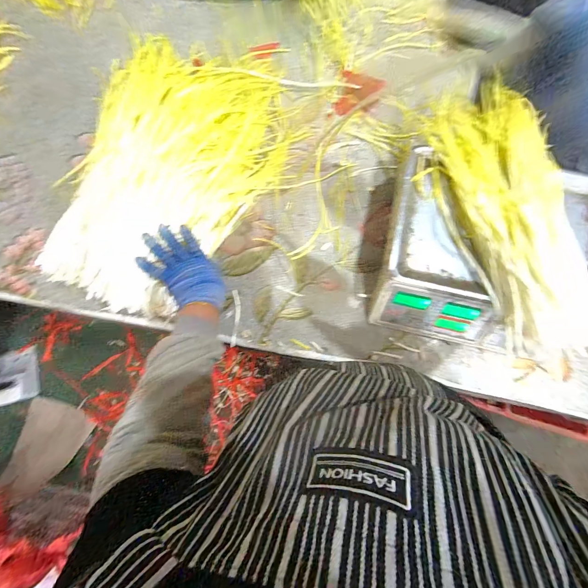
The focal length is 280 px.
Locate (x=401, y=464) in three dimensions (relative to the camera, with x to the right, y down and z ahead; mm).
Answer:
(75, 120, 197)

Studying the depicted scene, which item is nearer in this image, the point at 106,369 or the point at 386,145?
the point at 386,145

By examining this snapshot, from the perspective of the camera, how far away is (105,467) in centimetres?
30.7

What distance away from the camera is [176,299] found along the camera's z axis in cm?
49.9

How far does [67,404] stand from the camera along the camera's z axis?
1416mm

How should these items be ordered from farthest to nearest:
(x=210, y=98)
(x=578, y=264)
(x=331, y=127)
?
(x=331, y=127)
(x=210, y=98)
(x=578, y=264)

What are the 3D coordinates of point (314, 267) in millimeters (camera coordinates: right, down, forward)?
(41, -53, 558)

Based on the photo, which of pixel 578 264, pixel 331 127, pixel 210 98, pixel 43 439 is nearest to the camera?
pixel 578 264

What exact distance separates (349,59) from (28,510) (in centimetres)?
184.0

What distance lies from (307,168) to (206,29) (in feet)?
1.27

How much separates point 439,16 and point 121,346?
1.67 meters

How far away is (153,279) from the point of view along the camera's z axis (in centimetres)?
48.6

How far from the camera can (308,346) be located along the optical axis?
531 mm

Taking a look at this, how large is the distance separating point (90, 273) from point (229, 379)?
1.01 m

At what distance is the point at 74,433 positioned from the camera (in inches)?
51.75

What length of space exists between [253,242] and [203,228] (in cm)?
9.7

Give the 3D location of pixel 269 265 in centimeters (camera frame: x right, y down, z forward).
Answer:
(-4.9, -5.8, 55.7)

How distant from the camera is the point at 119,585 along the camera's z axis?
0.537ft

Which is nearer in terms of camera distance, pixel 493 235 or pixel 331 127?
pixel 493 235

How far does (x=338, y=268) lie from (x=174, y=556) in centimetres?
46.8

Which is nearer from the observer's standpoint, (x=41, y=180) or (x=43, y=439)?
(x=41, y=180)

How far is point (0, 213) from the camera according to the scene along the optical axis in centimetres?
54.9

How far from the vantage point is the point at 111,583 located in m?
0.17
